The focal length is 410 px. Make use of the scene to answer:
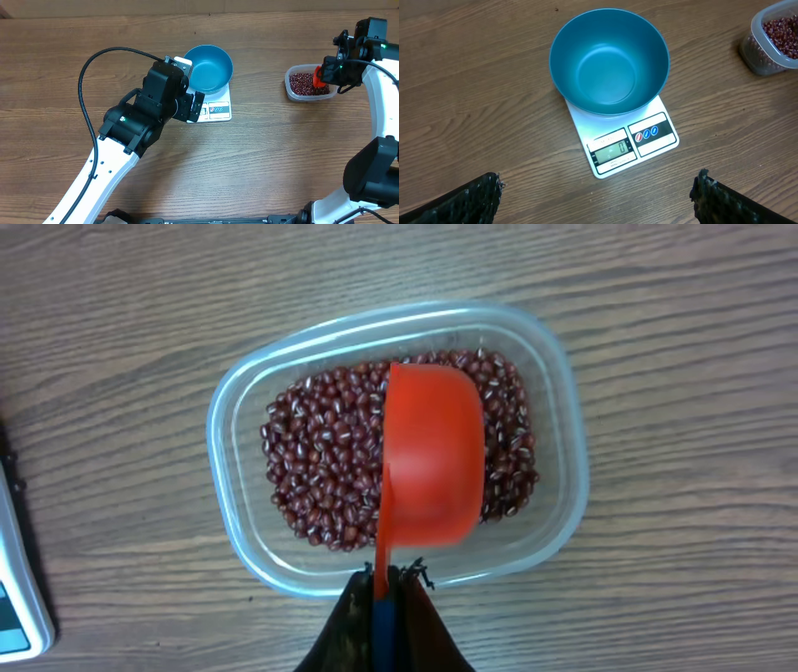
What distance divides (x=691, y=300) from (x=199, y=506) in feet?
1.036

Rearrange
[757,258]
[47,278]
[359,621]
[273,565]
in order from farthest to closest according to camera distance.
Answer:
[47,278]
[757,258]
[273,565]
[359,621]

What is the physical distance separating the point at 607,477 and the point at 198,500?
25.3cm

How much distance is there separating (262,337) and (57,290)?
0.460 feet

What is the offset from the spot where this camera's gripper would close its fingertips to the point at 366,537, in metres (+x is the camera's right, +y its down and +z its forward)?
(-0.014, 0.011, 0.108)

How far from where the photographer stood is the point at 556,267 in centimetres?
22.7

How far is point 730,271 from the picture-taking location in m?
0.218

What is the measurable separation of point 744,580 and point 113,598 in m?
0.395

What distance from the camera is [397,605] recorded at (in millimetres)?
76

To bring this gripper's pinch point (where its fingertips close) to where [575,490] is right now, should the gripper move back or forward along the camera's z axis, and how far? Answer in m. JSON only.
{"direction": "forward", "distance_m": 0.070}

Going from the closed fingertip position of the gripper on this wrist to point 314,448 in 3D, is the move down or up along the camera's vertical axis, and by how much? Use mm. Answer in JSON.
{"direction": "up", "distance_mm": 34}

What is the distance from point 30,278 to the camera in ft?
0.846

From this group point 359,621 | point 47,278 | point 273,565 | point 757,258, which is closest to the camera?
point 359,621

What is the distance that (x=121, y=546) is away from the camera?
10.56 inches

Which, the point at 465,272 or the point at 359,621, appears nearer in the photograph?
the point at 359,621

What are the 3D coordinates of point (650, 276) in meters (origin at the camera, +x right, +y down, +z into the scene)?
(0.141, -0.095, 0.222)

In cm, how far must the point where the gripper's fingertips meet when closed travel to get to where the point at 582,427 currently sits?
11.0

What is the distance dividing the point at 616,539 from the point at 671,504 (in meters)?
0.036

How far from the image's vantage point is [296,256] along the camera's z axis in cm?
24.1

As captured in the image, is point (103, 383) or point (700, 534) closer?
point (700, 534)

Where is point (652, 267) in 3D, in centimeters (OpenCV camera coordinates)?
(14.2, -9.9, 22.2)

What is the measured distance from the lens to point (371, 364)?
19.9 cm

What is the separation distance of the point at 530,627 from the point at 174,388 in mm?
268

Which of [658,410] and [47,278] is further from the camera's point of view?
[47,278]

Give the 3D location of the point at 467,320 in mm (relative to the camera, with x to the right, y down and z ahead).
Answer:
(29, -51, 165)

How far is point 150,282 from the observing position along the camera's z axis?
251 millimetres

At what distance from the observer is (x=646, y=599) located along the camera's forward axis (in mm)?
237
